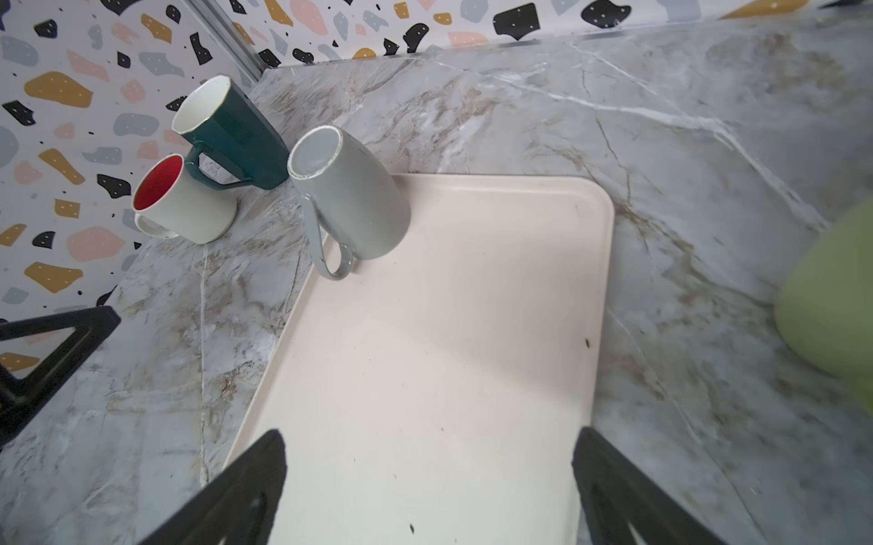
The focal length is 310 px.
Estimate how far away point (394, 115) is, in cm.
39.7
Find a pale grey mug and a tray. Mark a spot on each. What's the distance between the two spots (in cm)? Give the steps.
Pale grey mug: at (353, 201), depth ≈ 25.1 cm
Tray: at (425, 392), depth ≈ 24.1 cm
Gap in the image plane ≈ 15.5 cm
Depth gap = 25.1 - 24.1 = 1.0 cm
Straight-line distance = √(gap in the image plane² + depth gap²) = √(15.5² + 1.0²) = 15.5 cm
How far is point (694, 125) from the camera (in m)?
0.252
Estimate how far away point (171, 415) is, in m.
0.329
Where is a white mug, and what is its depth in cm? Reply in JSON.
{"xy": [192, 210], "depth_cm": 38.0}
